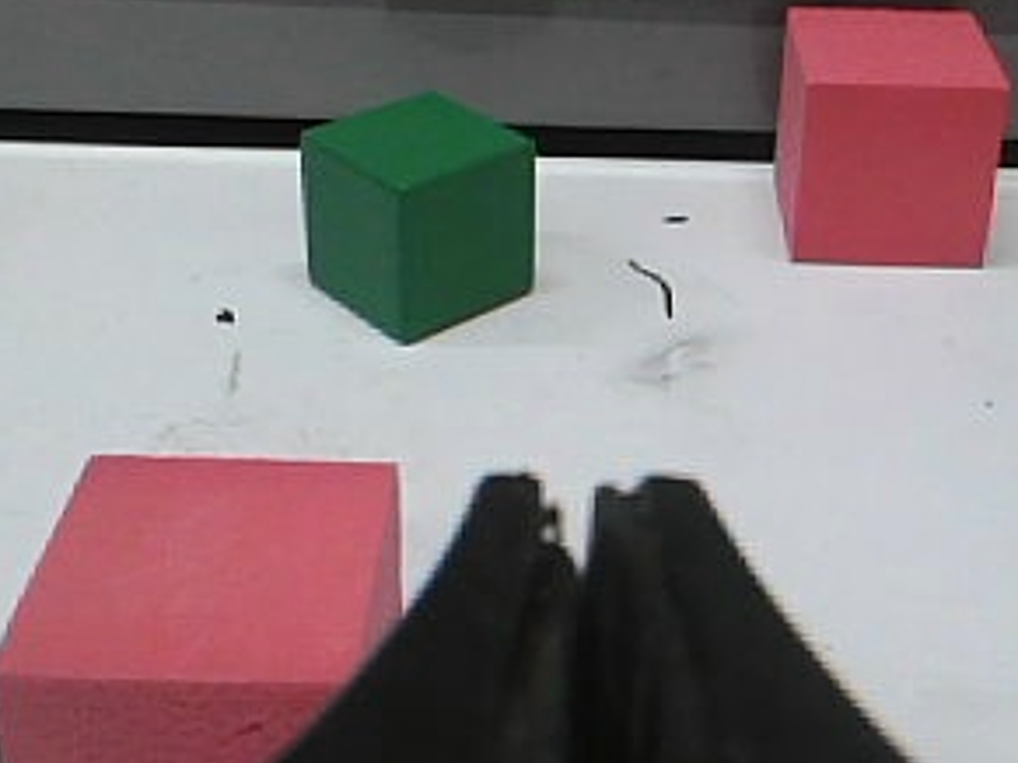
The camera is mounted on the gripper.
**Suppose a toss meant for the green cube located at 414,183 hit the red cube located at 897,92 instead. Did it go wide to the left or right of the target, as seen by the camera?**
right

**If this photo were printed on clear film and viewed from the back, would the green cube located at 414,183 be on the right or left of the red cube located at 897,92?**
right

